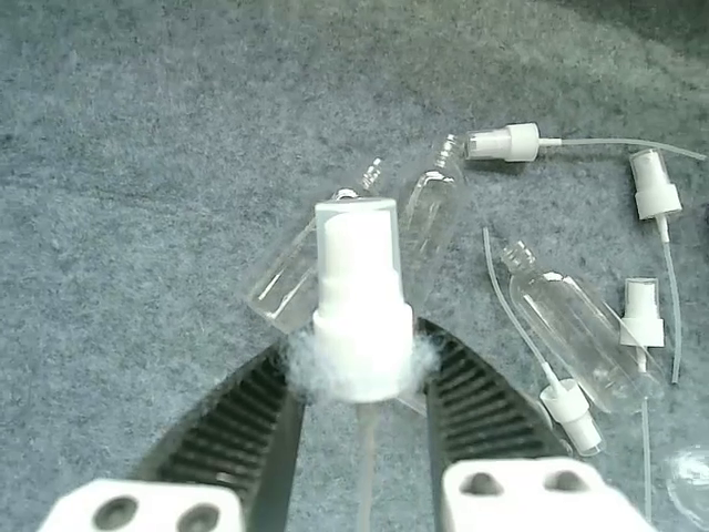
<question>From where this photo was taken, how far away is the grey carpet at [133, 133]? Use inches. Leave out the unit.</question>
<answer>12.3</answer>
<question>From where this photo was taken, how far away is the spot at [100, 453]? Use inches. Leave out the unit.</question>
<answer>11.6</answer>
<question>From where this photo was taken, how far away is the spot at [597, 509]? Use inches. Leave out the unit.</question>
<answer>2.8</answer>
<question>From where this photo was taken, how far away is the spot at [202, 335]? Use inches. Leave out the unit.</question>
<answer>11.9</answer>
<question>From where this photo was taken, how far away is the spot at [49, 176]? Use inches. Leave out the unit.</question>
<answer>12.2</answer>
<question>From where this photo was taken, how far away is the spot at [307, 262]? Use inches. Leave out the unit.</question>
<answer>12.2</answer>
